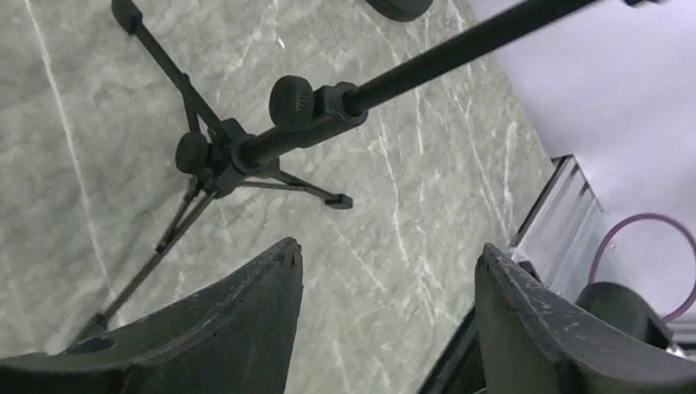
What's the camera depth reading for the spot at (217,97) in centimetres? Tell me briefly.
Somewhere near 36.1 cm.

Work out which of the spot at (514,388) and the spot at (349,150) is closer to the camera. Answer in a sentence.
That's the spot at (514,388).

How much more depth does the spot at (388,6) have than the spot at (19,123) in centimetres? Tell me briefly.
Approximately 17.8 cm.

